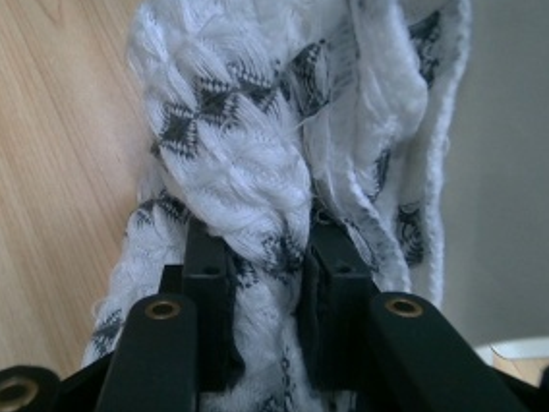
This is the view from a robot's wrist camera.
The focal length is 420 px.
[request] distance from the surface at <31, 306> to the surface at <174, 55> in cm? Roughly is fine.
[reply] 7
[request] From this vantage point, how far off is the surface at <87, 318> in cm? Roughly is fine.
[reply] 10
[request] What distance separates the surface at <132, 273> from the camera in cm? Roughly is fine.
[reply] 9
[request] Could you estimate how far the surface at <356, 47> is from the camera in cm? Roughly is fine.
[reply] 8
